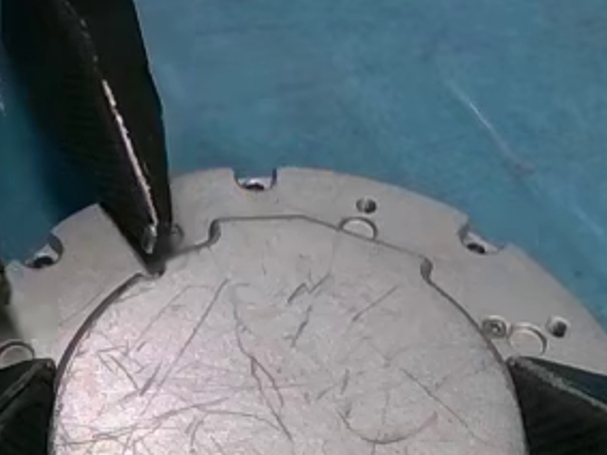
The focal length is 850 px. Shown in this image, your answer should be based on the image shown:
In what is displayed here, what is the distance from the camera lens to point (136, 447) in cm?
9.0

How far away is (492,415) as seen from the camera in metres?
0.097

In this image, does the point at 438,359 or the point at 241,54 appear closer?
the point at 438,359

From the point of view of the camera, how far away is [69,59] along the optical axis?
125 mm

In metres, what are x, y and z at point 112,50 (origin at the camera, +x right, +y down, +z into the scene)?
(-0.028, -0.026, 0.124)

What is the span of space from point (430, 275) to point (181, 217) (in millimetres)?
34

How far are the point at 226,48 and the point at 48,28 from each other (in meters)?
0.089

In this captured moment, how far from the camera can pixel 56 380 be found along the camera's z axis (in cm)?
9.4

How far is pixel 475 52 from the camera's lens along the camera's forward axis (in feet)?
0.735

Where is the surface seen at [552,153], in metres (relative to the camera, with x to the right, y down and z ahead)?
(0.055, -0.016, 0.203)

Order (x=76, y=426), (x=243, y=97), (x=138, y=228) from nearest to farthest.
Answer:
(x=76, y=426) < (x=138, y=228) < (x=243, y=97)

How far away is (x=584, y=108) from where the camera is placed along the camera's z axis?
215 mm

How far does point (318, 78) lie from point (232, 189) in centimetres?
9.7

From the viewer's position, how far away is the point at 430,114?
0.680 ft

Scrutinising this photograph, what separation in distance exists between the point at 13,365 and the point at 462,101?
0.146m

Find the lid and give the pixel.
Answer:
(282, 434)

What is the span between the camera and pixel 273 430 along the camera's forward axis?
93 millimetres
